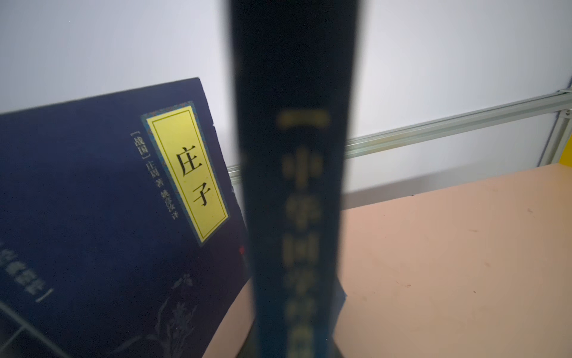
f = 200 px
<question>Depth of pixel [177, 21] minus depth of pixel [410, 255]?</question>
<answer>0.125 meters.</answer>
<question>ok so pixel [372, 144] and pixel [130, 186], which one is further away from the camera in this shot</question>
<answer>Pixel [372, 144].</answer>
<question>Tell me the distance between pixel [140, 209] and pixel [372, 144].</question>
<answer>0.423 meters.</answer>
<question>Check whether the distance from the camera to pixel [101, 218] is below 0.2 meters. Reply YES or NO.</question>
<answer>YES.</answer>
